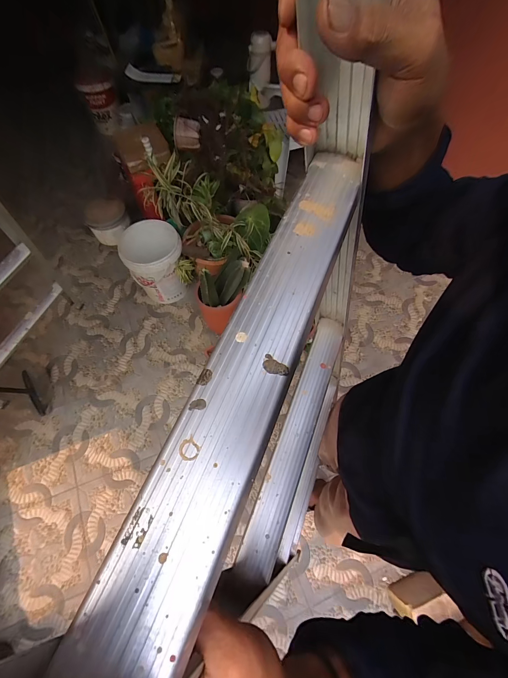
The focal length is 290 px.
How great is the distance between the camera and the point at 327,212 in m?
0.229

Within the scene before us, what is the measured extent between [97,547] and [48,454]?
47.8cm

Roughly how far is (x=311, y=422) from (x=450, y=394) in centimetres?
22.6

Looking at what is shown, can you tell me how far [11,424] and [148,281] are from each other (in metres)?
0.945

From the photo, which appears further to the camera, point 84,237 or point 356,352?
point 84,237

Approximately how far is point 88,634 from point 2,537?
5.471 ft

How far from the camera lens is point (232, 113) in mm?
1566

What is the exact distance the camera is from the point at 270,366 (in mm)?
173

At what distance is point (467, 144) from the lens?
31.7cm

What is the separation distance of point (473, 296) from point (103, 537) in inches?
62.07

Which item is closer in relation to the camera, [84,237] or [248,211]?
[248,211]

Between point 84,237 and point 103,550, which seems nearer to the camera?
point 103,550

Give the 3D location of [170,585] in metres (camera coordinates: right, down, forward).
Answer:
(-0.037, 0.109, 0.127)

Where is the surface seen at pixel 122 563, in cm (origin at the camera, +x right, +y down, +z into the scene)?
(-5.9, 10.1, 12.9)

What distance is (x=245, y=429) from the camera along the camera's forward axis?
0.523ft

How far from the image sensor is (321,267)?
0.686ft

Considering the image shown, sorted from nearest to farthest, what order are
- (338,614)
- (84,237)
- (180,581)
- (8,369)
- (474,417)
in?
(180,581), (474,417), (338,614), (8,369), (84,237)

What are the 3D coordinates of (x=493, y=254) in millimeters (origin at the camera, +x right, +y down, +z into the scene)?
(215, -76, 257)

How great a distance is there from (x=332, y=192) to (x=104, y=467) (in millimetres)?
1524

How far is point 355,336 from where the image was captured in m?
1.622

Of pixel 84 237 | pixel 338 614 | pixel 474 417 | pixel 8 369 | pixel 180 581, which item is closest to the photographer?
pixel 180 581

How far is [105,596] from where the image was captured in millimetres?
125

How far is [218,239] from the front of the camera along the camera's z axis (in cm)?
153.2
